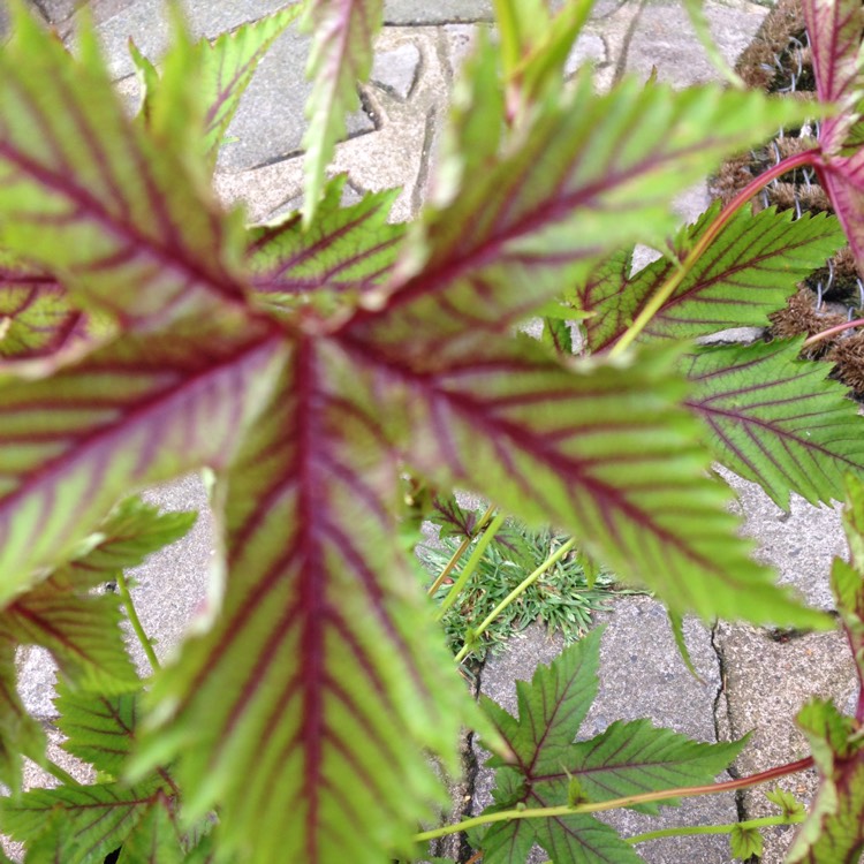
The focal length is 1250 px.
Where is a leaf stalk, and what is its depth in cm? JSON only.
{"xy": [618, 801], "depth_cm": 49.9}
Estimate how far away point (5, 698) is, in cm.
43.3
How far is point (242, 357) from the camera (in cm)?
37.0
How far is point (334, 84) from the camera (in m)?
0.414
